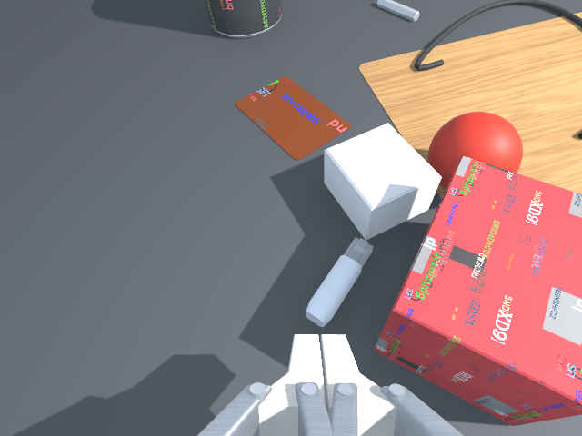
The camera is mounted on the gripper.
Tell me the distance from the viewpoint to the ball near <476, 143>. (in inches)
7.6in
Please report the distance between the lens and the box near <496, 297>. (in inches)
5.2in
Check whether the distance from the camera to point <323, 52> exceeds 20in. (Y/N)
N
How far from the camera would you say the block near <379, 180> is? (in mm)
202mm
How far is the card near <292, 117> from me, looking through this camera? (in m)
0.286m
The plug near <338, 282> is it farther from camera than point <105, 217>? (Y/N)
N
